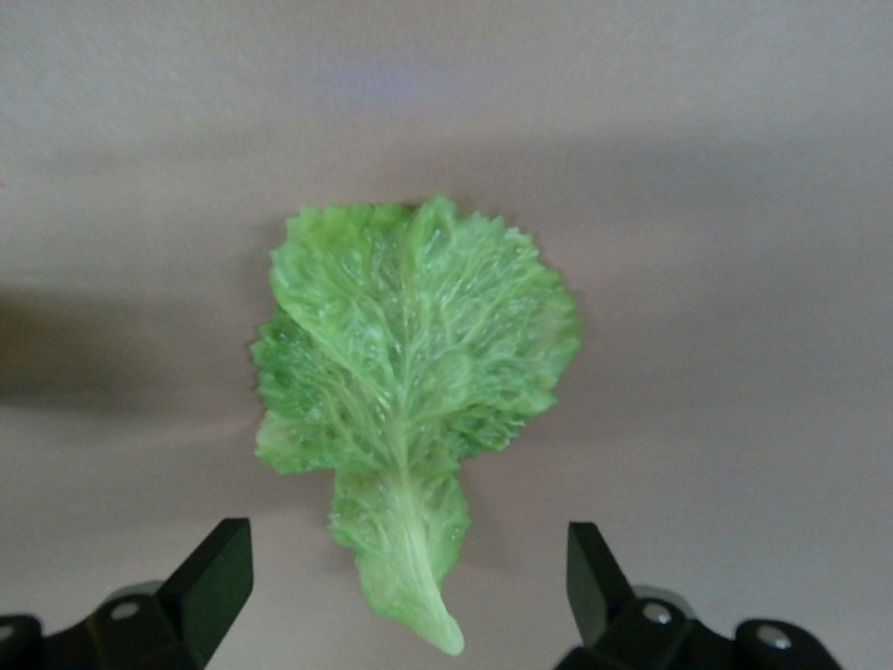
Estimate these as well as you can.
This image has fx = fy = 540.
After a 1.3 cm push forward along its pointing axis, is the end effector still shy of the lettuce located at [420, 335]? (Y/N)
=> Y
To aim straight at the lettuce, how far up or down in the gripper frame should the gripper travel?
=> up 5.7 cm
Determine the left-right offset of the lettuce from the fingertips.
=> right 0.1 cm
